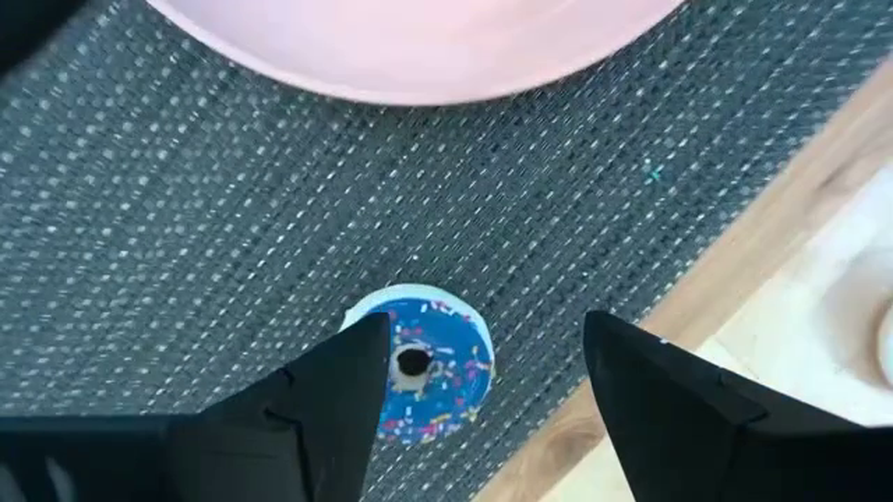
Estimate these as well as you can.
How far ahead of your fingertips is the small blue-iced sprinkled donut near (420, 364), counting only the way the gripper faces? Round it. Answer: Around 2 cm to go.
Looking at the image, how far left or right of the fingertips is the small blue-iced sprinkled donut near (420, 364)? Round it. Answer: Should be 2 cm to the left.
